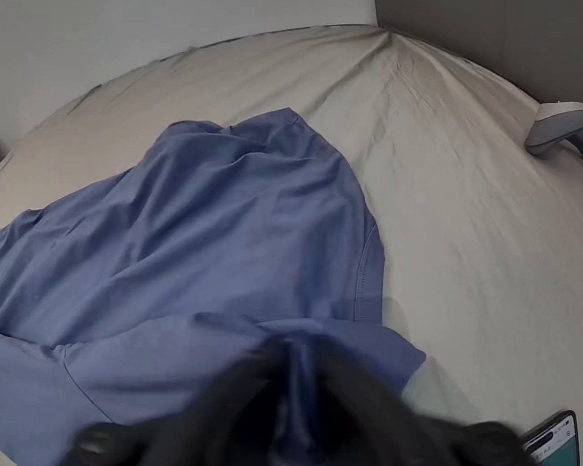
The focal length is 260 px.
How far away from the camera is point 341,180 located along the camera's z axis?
0.219 metres

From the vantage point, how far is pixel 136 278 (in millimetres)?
183

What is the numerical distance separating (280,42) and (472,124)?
2.130 feet

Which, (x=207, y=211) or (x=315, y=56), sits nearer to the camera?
(x=207, y=211)

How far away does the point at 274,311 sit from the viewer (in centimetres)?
15.6

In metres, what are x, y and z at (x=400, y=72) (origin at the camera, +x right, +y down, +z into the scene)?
(0.201, -0.299, 0.396)

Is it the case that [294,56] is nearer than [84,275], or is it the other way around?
[84,275]

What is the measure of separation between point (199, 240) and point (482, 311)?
214 mm

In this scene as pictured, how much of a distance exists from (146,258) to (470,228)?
26.4 cm

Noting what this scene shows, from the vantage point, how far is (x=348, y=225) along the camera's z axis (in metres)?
0.191

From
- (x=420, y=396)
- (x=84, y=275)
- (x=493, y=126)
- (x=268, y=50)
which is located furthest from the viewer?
(x=268, y=50)

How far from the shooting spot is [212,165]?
0.778 feet

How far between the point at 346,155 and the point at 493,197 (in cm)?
15.2

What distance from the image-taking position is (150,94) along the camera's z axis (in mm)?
533

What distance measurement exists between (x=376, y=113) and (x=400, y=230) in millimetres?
191

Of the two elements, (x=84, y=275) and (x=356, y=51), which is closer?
(x=84, y=275)

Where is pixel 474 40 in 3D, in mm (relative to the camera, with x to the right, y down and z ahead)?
(418, -442, 384)

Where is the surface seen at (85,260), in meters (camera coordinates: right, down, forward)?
(-0.212, 0.029, 0.213)

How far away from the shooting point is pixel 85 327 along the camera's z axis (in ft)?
0.548

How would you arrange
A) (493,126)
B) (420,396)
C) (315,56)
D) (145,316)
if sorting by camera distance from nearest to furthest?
1. (420,396)
2. (145,316)
3. (493,126)
4. (315,56)

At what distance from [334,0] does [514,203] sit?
1104 millimetres

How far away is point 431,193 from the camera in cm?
20.7

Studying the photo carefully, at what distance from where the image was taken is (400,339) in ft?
0.432
